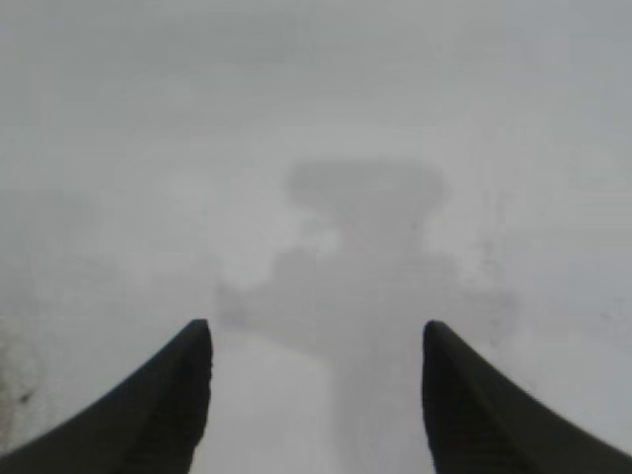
Distance of the spot at (446, 249) from the lens? Give it in mm. No need to be exact. -> 287
Estimate depth: the spot at (372, 351). Give it in mm. No need to be exact. -> 292
Where along the depth axis is the spot at (254, 326), counting from the camera? Give it in mm. No need to be exact. -> 299
From the camera, how far is the spot at (224, 81)? Give it in mm. No need to be exact. -> 301
